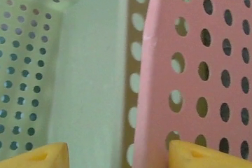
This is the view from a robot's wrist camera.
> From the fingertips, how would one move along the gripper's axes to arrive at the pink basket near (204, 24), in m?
0.038 metres to the right, then 0.031 metres up, then 0.043 metres forward
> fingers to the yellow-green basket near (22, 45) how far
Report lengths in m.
0.234 metres
